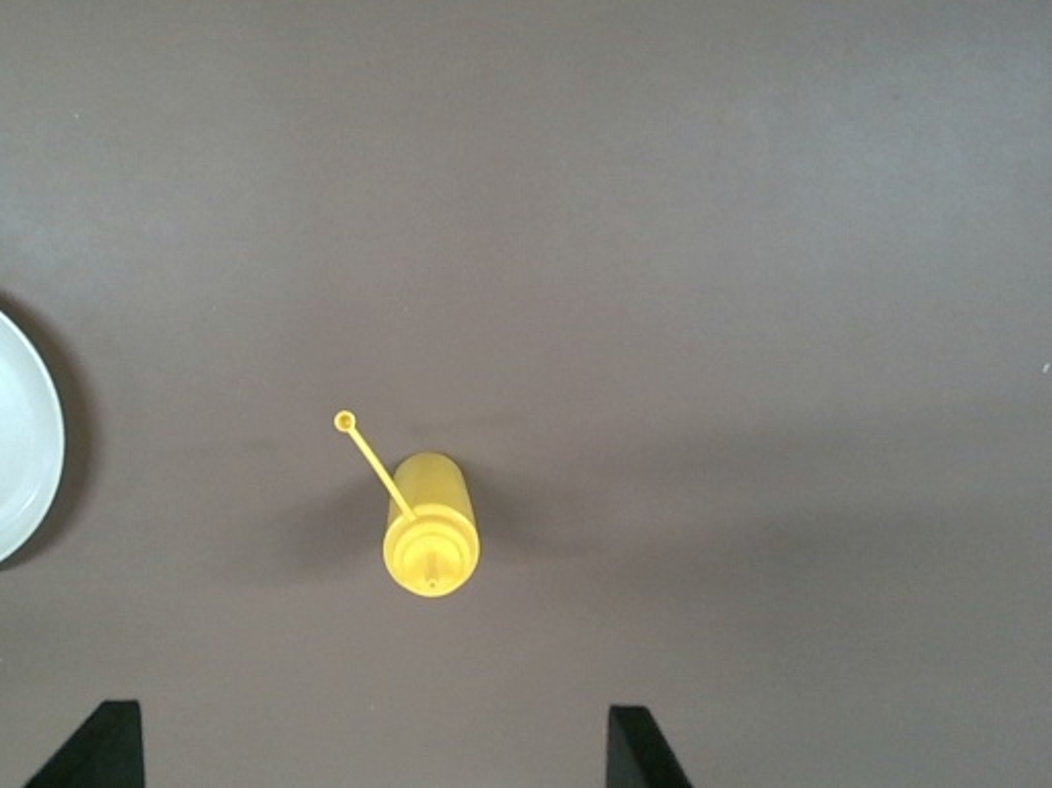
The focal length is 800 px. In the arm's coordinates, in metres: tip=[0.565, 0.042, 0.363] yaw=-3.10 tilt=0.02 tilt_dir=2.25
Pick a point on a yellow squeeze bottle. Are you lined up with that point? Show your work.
Yellow squeeze bottle: at (431, 542)
Spot straight below the gripper: (401, 491)
Offset right in the picture ≈ 0.014 m
Offset up in the picture ≈ -0.021 m
Picture right, in the arm's axes = (cos(yaw), sin(yaw)) = (cos(-3.10), sin(-3.10)) = (-0.999, -0.042)
Picture up, in the arm's axes = (-sin(yaw), cos(yaw)) = (0.042, -0.999)
Move = offset right × picture right + offset up × picture up = 0.014 × (-0.999, -0.042) + (-0.021) × (0.042, -0.999) = (-0.015, 0.020) m
Goal = tip + move = (0.565, 0.042) + (-0.015, 0.020) = (0.550, 0.062) m
Distance to move = √((-0.015)² + 0.020²) = 0.025 m
Lined up (within 0.02 m)? 0.025 ≥ 0.02, so no
